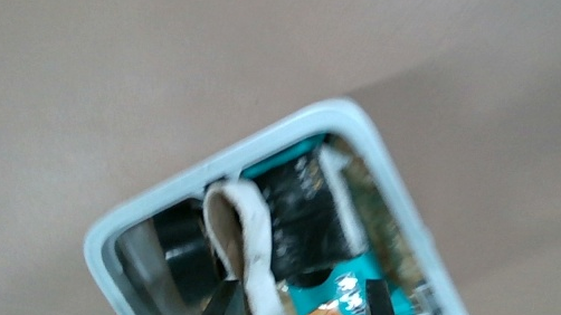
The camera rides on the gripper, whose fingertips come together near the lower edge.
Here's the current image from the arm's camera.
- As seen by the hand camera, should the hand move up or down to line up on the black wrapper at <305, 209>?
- up
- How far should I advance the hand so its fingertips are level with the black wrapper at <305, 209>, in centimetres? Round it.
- 3 cm
